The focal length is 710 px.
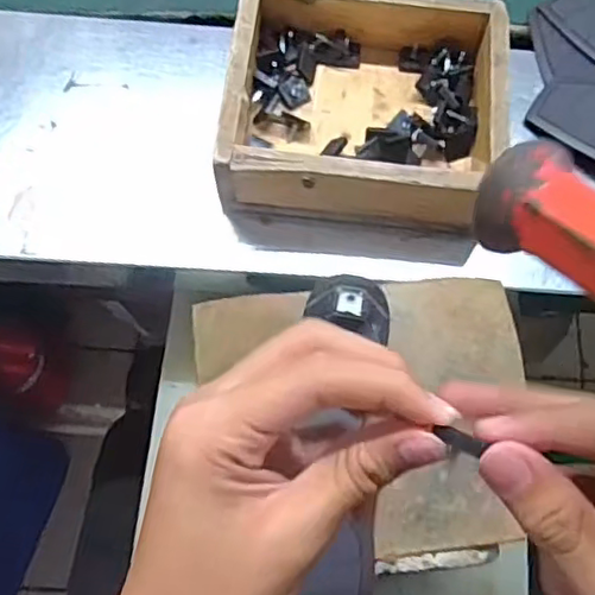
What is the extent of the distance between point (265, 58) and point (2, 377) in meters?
0.754

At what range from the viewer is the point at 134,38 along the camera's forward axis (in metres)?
0.510

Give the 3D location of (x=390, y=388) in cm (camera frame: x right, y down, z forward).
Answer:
(2.9, 2.8, 22.0)

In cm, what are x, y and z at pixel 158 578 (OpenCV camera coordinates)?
(-4.3, 8.7, 23.0)

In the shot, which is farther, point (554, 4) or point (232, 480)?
point (554, 4)

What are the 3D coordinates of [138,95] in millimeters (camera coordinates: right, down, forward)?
(-114, -146, 509)

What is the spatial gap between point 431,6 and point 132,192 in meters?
0.242

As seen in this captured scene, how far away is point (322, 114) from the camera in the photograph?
0.489m

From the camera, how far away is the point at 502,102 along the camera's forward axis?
433mm

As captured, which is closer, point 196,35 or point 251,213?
point 251,213

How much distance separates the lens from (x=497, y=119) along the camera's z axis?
0.431m

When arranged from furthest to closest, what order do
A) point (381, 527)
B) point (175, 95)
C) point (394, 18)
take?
point (175, 95) > point (394, 18) > point (381, 527)

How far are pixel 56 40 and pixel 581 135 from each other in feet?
1.252

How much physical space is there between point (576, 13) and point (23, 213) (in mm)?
441

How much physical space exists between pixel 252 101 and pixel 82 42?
0.135 meters

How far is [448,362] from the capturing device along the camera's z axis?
1.325 ft

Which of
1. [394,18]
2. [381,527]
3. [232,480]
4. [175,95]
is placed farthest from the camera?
[175,95]

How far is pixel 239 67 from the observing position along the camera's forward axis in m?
0.443

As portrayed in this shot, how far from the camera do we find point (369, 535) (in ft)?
1.235

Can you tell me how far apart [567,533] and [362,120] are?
336mm

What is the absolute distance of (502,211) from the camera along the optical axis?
200mm

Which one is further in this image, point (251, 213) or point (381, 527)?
point (251, 213)

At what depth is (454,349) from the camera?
0.408 meters
